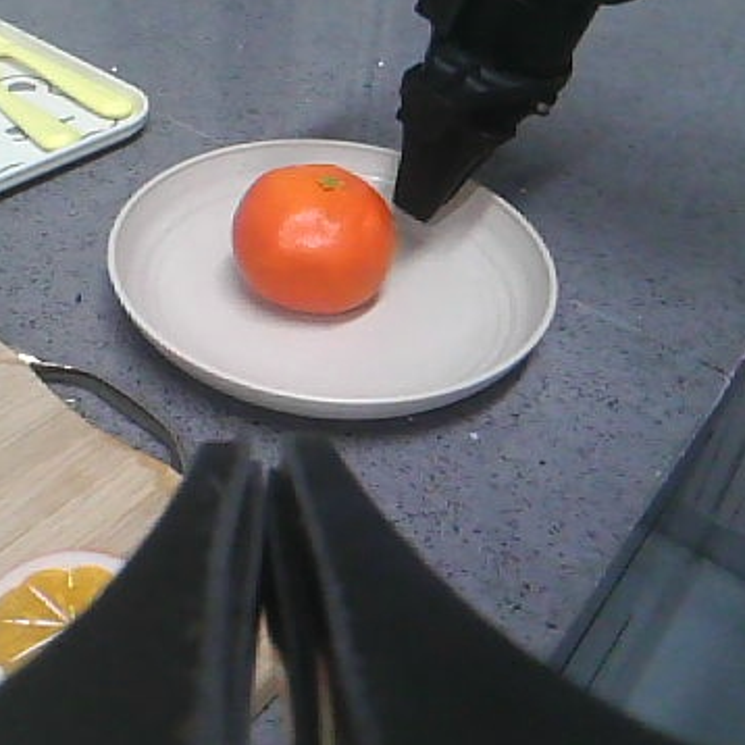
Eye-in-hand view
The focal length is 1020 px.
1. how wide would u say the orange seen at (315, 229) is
70 mm
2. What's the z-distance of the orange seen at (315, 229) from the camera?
427 mm
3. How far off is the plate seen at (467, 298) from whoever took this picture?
473 mm
